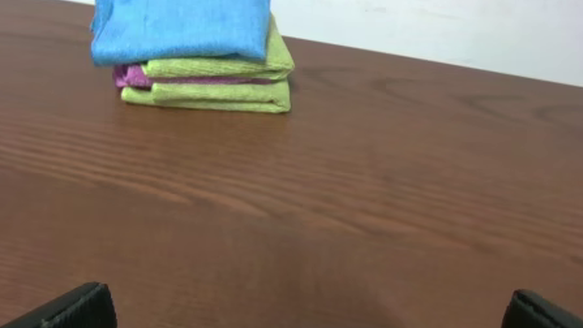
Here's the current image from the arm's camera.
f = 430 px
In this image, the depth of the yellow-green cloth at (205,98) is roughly 422 mm.
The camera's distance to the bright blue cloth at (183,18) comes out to 408 mm.
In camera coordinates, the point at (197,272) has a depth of 286 mm.
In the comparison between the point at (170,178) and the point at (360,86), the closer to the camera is the point at (170,178).
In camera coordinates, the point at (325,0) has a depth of 596 mm.
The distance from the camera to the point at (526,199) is 379 mm.
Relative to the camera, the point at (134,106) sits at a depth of 429 mm.
